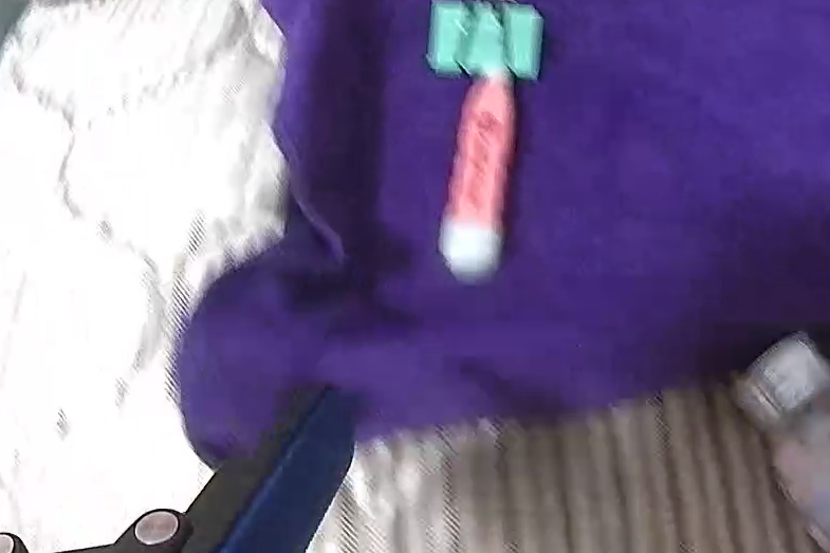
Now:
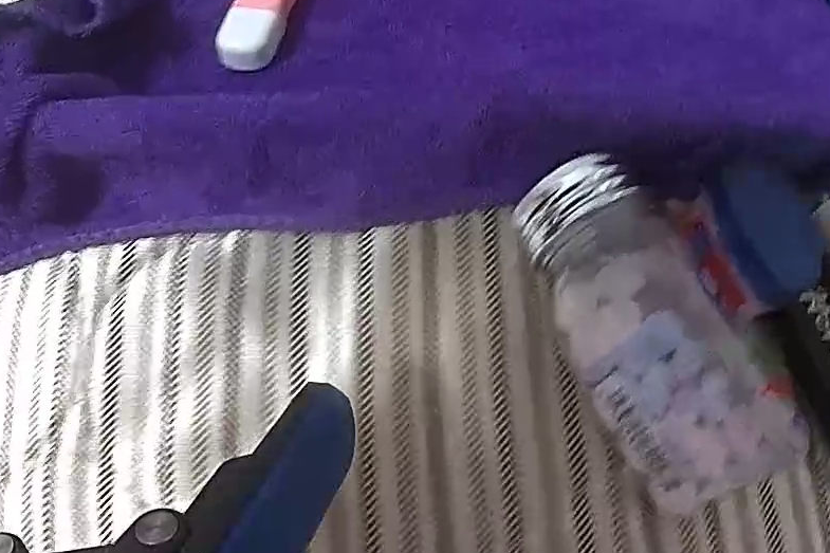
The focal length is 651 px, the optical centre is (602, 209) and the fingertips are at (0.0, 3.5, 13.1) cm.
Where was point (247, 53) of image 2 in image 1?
[480, 270]
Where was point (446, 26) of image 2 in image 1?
[642, 221]
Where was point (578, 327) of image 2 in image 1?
[793, 475]
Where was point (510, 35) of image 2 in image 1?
[695, 221]
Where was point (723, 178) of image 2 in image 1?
out of view
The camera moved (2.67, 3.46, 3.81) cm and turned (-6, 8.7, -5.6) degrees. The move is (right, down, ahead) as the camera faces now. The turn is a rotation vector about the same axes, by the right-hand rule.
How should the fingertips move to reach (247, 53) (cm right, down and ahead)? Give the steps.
Match in image 1: (480, 270)
Lens distortion: too large to triangulate
Depth ≈ 15.2 cm
Right of the camera ≈ -9.5 cm
Down from the camera ≈ -4.2 cm
From the fingertips = (right, down, depth) - fingertips = (-9.5, -4.2, 15.2) - (0.0, 3.5, 13.1) = (-9.5, -7.7, 2.1) cm
Between the fingers? no
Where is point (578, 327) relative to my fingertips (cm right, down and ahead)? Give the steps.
Match in image 1: (793, 475)
Lens distortion: too large to triangulate
Depth ≈ 14.2 cm
Right of the camera = (x - centre x) × depth / focal length = (578 - 602) × 14.2 / 651 = -0.5 cm
Down from the camera = (y - centre y) × depth / focal length = (327 - 209) × 14.2 / 651 = 2.6 cm
From the fingertips = (right, down, depth) - fingertips = (-0.5, 2.6, 14.2) - (0.0, 3.5, 13.1) = (-0.5, -0.9, 1.1) cm
Between the fingers? maybe
